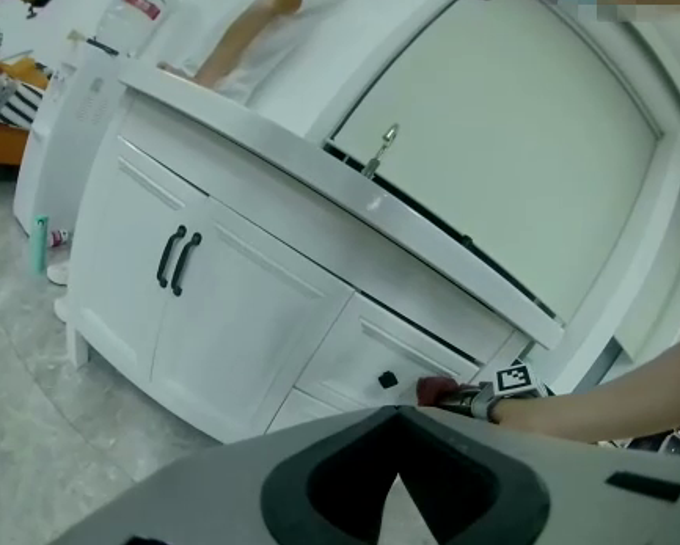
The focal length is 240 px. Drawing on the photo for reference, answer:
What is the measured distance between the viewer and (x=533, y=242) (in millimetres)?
888

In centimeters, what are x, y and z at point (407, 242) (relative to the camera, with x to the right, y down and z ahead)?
(9.2, -4.2, 31.6)

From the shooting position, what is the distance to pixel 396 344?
0.39 m

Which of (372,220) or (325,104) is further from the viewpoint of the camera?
(325,104)

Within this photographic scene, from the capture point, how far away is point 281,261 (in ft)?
1.25

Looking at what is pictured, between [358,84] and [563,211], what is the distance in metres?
1.10

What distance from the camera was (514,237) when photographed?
899 millimetres

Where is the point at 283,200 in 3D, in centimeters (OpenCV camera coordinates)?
(-8.7, -11.0, 36.2)

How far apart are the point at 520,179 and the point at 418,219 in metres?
0.95

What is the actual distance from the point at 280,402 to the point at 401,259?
0.36m

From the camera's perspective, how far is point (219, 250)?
390mm

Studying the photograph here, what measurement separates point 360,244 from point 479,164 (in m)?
0.87

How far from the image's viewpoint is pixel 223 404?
17.63 inches

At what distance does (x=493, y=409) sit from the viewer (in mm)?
264

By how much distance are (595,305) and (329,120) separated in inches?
63.13

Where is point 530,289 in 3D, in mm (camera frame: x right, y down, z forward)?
(923, 70, 927)

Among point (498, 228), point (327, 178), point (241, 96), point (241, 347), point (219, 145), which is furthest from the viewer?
point (498, 228)

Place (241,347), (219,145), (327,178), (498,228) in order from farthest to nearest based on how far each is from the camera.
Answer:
1. (498,228)
2. (241,347)
3. (219,145)
4. (327,178)

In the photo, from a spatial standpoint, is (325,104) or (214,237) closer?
(214,237)

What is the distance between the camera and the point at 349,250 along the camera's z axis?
364mm

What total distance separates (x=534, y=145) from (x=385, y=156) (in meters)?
0.72

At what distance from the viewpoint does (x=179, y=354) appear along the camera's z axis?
0.44m
